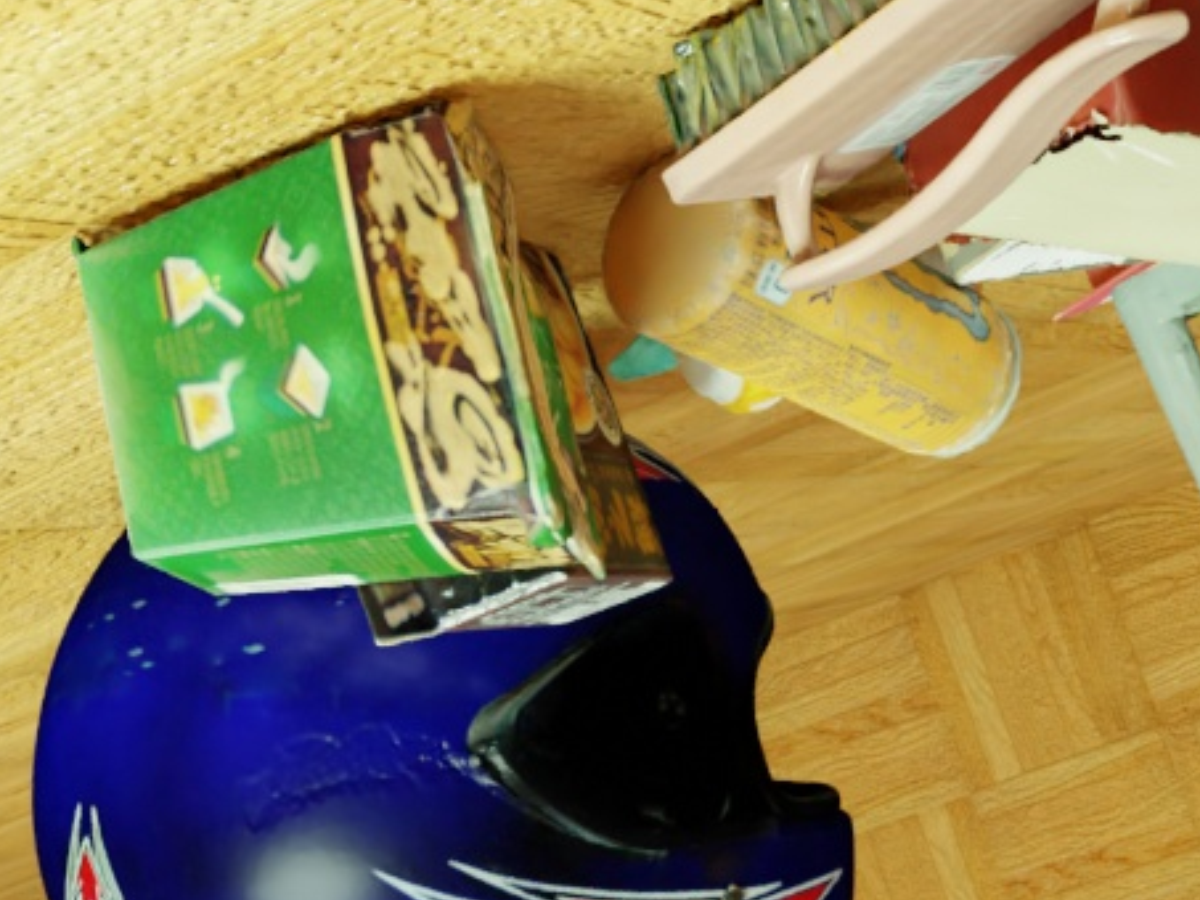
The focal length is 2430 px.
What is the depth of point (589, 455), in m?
0.692
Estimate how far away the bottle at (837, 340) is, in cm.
84.0
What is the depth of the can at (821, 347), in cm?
75.1
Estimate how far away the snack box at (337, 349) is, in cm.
61.8
